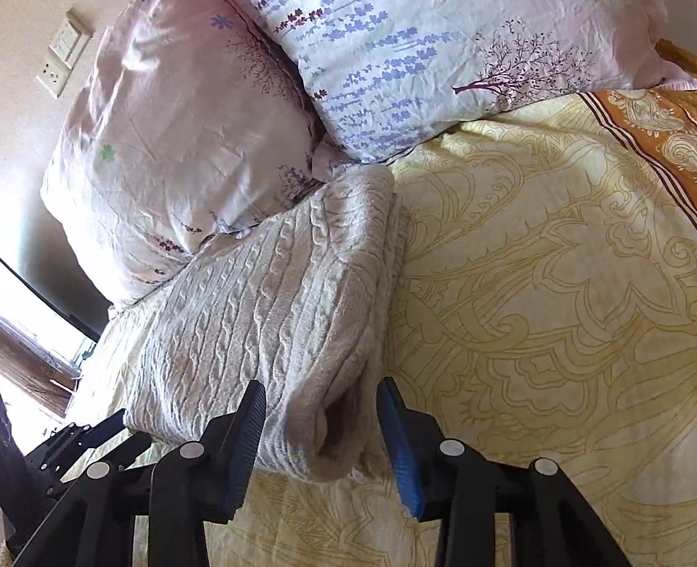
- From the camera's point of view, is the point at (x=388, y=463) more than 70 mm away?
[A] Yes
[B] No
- A
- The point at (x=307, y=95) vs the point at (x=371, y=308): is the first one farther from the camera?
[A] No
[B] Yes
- B
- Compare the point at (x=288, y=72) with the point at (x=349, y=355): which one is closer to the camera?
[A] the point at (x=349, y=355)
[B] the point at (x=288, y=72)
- A
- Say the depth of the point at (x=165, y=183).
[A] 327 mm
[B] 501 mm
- A
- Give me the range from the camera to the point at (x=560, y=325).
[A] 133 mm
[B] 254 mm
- A
